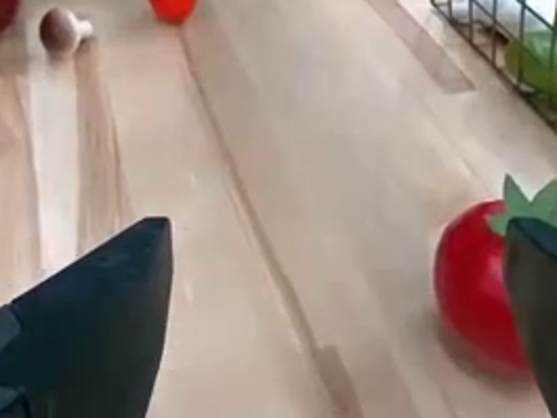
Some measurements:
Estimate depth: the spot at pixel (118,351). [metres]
0.082 m
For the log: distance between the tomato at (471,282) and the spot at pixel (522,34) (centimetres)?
21.6 cm
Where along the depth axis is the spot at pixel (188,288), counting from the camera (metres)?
0.306 m
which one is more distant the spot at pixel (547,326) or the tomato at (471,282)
the tomato at (471,282)
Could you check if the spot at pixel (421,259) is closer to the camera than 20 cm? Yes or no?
no
